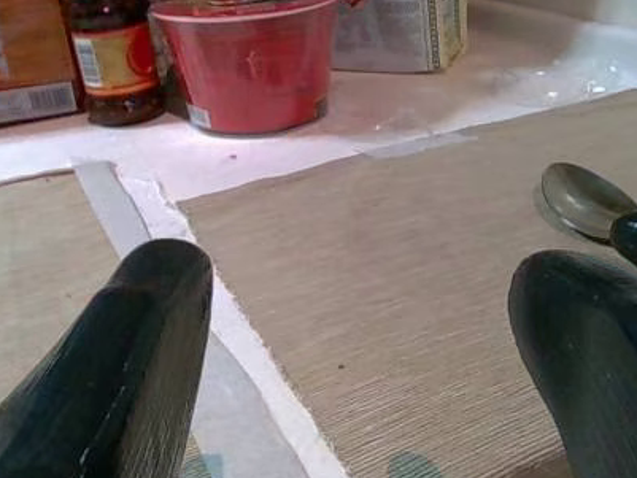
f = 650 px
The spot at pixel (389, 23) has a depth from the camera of 52.2 centimetres.
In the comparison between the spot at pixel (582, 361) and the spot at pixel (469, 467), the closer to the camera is the spot at pixel (582, 361).
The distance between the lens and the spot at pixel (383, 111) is 47.4 centimetres.
